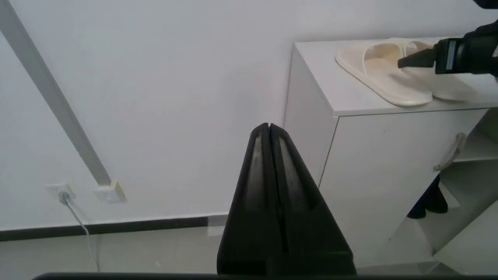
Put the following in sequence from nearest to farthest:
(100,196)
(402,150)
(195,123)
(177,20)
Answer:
(402,150), (177,20), (195,123), (100,196)

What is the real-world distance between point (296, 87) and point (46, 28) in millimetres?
461

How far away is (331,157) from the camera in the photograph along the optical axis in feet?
1.178

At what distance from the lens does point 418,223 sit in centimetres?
80.3

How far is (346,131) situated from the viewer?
32.8cm

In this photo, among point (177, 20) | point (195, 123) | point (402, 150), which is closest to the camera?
point (402, 150)

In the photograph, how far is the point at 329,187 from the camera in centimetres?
40.7

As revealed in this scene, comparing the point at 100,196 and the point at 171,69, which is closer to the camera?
the point at 171,69

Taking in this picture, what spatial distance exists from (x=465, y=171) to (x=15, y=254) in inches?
53.92

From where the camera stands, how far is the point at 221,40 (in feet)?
1.606

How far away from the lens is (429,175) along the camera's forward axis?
0.426 metres

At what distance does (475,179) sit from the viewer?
1.982ft

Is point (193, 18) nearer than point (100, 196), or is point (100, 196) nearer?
point (193, 18)

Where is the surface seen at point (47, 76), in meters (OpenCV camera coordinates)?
(-0.392, -0.131, 0.495)

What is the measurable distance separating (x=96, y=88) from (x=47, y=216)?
1.822 ft

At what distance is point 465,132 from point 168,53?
511 mm

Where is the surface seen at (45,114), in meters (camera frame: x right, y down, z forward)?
(-0.447, -0.062, 0.561)

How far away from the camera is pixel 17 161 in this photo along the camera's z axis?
0.648m

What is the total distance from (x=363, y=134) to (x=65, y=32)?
1.729 feet

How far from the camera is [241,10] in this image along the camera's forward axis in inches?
18.04

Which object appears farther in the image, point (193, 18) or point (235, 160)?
point (235, 160)

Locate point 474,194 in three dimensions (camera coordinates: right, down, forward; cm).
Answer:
(54.4, 12.5, 60.7)

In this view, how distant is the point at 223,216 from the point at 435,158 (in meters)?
0.655
